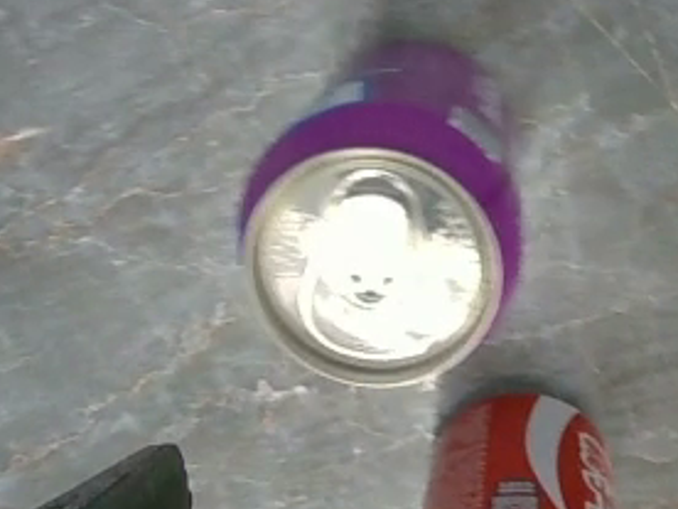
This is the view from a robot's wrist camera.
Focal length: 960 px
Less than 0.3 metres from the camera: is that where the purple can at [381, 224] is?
Yes
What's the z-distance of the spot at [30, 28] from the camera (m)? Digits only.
0.315
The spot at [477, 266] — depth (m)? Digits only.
0.201
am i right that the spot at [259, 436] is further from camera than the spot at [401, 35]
Yes
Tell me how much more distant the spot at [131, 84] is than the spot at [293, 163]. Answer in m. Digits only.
0.118
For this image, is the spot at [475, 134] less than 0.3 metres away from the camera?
Yes
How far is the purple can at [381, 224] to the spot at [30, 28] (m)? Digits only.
0.170
